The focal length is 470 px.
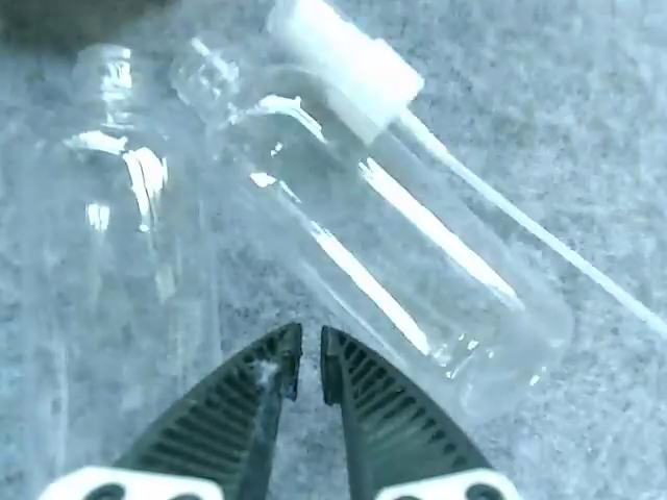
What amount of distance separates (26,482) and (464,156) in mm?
151

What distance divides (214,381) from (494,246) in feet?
0.294

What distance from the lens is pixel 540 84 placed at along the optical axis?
150 mm

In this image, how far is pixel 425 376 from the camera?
136 mm

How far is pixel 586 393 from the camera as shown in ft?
0.459

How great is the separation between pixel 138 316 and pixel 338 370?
2.34 inches

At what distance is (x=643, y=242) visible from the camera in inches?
5.79

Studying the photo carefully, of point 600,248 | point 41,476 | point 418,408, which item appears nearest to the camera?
point 418,408

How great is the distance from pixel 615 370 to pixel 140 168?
0.152m

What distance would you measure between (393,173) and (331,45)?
0.041 metres

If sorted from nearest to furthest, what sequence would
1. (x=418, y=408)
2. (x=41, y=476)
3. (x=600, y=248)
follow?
(x=418, y=408)
(x=41, y=476)
(x=600, y=248)

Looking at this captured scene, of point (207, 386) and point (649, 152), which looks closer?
point (207, 386)

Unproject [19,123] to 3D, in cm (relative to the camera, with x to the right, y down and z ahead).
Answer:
(-9.1, -3.6, 13.2)

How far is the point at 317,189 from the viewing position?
0.138 metres

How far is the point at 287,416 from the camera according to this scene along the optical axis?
13.0 cm

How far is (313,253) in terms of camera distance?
136 millimetres

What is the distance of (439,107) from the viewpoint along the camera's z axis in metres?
0.145

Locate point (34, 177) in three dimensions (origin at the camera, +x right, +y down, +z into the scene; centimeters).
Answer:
(-8.6, -2.0, 13.0)

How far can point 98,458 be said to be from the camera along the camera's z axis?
124 millimetres

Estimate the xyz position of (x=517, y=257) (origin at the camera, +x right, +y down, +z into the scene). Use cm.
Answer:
(5.2, 0.2, 14.3)

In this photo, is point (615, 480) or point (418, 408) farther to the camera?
point (615, 480)

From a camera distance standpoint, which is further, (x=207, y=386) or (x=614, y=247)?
(x=614, y=247)

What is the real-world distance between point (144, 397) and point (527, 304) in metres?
0.112
